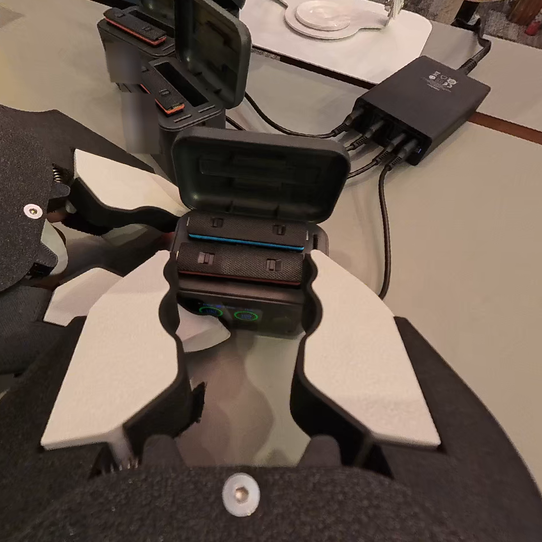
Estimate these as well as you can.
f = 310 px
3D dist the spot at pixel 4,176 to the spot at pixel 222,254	8.5 cm.
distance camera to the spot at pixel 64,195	11.8 cm.
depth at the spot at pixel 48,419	6.0 cm.
